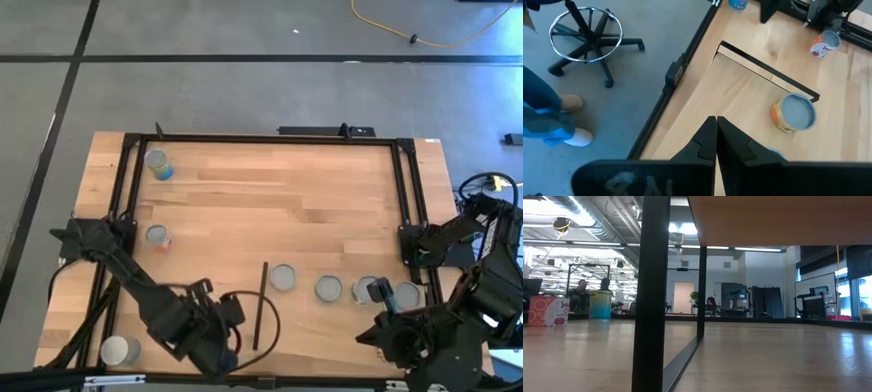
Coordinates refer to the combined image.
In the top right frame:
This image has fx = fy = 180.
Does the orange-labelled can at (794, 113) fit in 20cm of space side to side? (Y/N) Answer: Y
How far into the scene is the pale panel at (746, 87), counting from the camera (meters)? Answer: It's roughly 0.331m from the lens.
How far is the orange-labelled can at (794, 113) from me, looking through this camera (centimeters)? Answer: It's about 29.4cm away.
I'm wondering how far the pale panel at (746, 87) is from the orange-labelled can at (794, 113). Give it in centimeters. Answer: My estimate is 9.1cm.
